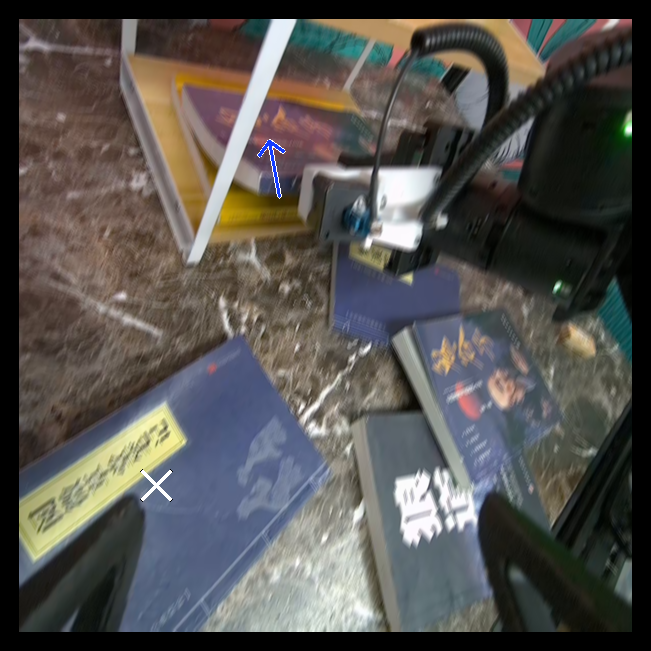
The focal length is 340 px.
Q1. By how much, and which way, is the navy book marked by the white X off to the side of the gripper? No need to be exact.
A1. 94 millimetres left

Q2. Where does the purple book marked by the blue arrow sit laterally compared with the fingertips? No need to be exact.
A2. 29 millimetres left

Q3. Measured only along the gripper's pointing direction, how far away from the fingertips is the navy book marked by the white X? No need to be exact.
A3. 90 millimetres

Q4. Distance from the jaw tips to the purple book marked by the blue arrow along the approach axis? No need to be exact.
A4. 268 millimetres

